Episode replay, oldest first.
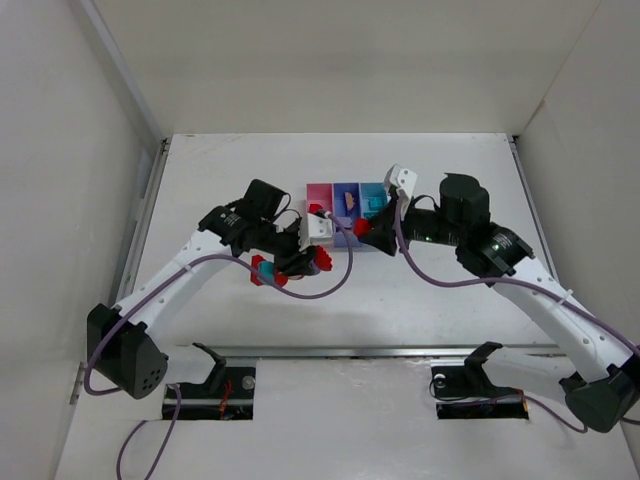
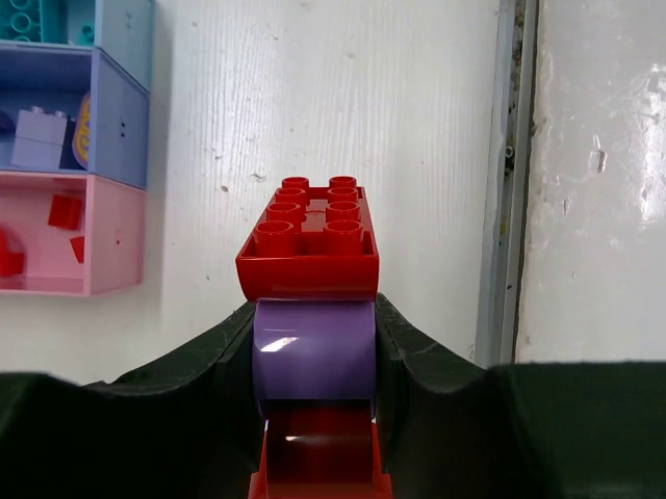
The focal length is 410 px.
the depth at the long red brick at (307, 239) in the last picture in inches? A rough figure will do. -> 4
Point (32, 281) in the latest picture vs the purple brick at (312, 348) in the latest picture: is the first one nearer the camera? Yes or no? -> No
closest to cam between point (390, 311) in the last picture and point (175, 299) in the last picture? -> point (390, 311) in the last picture
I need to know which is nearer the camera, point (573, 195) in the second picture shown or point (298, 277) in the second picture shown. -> point (298, 277) in the second picture shown
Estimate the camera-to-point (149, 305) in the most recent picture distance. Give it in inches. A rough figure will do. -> 12
